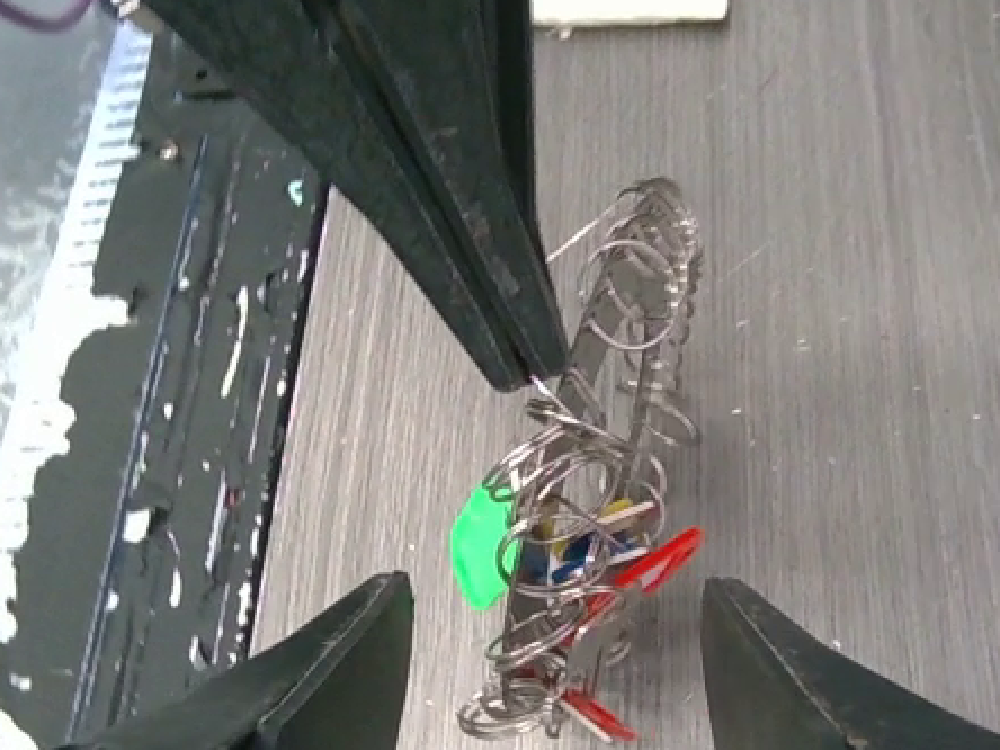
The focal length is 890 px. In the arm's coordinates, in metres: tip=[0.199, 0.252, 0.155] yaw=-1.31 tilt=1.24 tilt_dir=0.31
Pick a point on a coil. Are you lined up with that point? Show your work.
Coil: pixel (591, 519)
Spot straight below the gripper: (630, 706)
Offset right in the image ≈ 0.004 m
Offset up in the image ≈ 0.022 m
Image right, in the arm's axes = (cos(yaw), sin(yaw)) = (cos(-1.31), sin(-1.31)) = (0.258, -0.966)
Image up, in the arm's axes = (-sin(yaw), cos(yaw)) = (0.966, 0.258)
Move = offset right · image right + offset up · image up = 0.004 · (0.258, -0.966) + 0.022 · (0.966, 0.258) = (0.022, 0.002) m
New position = tip + move = (0.199, 0.252) + (0.022, 0.002) = (0.221, 0.254) m
Length of the move = √(0.022² + 0.002²) = 0.022 m
Lined up (within 0.02 m)? 0.022 ≥ 0.02, so no
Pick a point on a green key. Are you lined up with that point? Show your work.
Green key: pixel (480, 525)
Spot straight below the gripper: (630, 706)
Offset right in the image ≈ -0.023 m
Offset up in the image ≈ 0.026 m
Image right, in the arm's axes = (cos(yaw), sin(yaw)) = (cos(-1.31), sin(-1.31)) = (0.258, -0.966)
Image up, in the arm's axes = (-sin(yaw), cos(yaw)) = (0.966, 0.258)
Move = offset right · image right + offset up · image up = -0.023 · (0.258, -0.966) + 0.026 · (0.966, 0.258) = (0.019, 0.029) m
New position = tip + move = (0.199, 0.252) + (0.019, 0.029) = (0.218, 0.281) m
Length of the move = √(0.019² + 0.029²) = 0.035 m
Lined up (within 0.02 m)? 0.035 ≥ 0.02, so no
